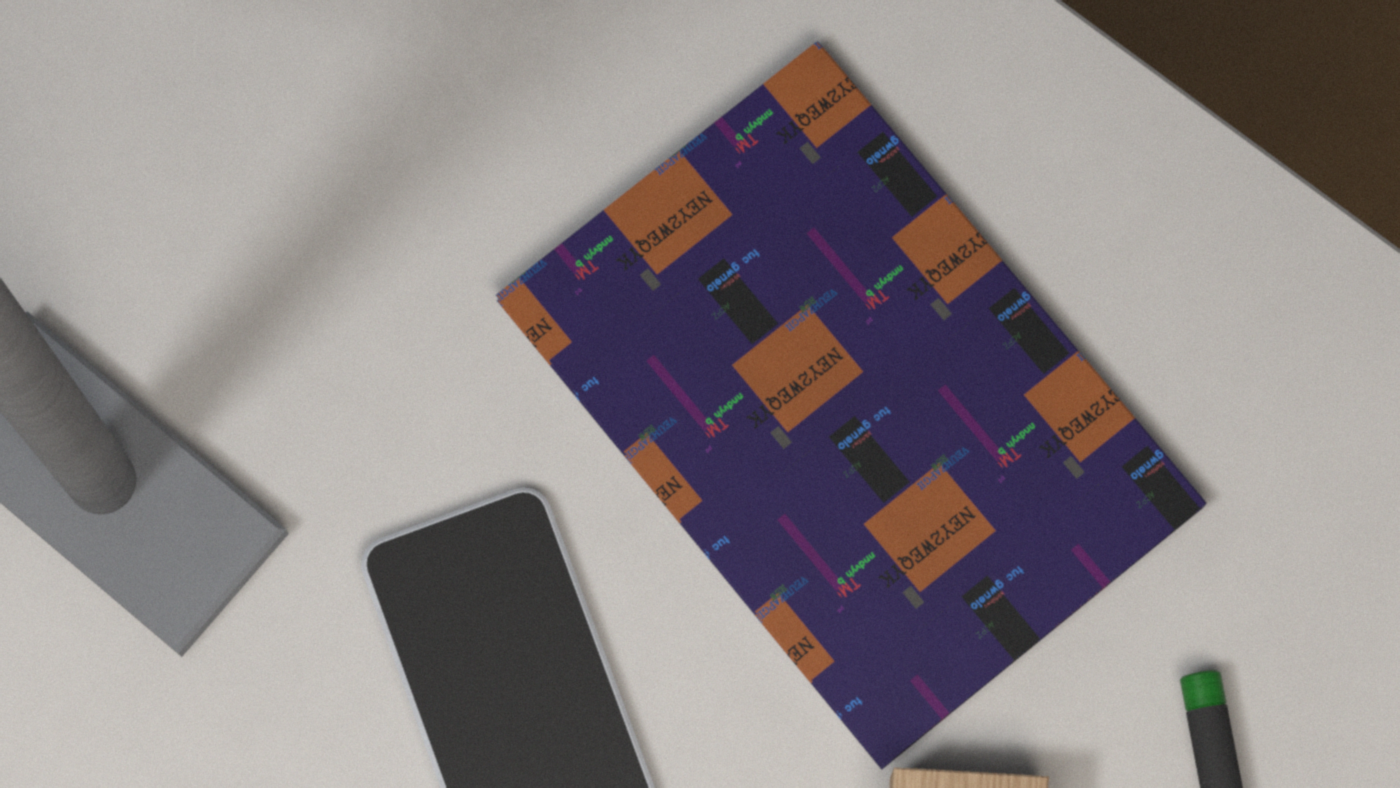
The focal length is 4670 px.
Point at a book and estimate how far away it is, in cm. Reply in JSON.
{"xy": [850, 403], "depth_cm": 171.6}
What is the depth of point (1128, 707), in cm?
170.7
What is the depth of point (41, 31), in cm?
175.3
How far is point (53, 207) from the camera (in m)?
1.741
